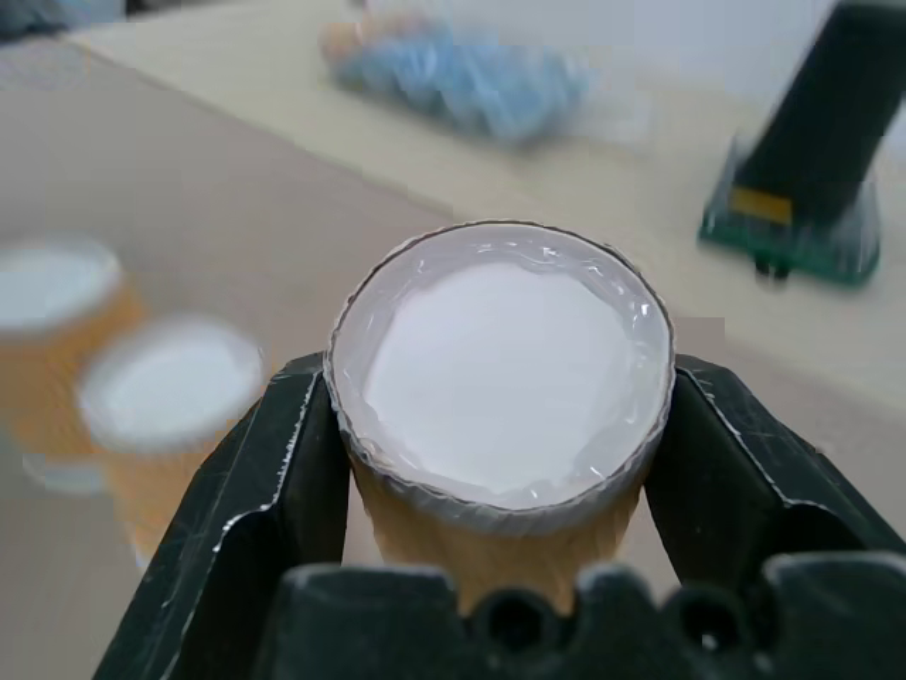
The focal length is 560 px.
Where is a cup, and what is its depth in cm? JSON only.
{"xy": [499, 361], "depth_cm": 8.5}
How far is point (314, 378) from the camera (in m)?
0.085
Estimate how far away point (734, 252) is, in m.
0.378
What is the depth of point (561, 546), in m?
0.073
